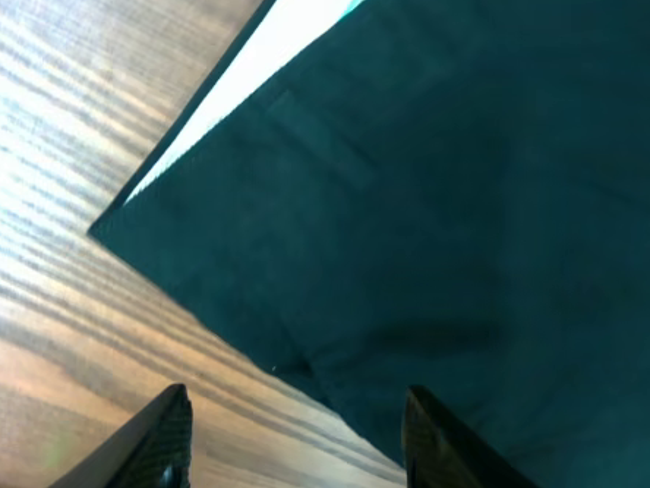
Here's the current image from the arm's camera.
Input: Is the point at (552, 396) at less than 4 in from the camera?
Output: No.
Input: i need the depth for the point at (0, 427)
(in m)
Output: About 0.215 m.
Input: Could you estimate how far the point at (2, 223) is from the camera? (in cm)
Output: About 17.1 cm.
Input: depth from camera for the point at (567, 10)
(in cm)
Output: About 16.1 cm.
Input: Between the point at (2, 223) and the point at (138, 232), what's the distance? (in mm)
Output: About 51 mm.
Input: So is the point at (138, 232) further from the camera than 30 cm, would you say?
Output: No.
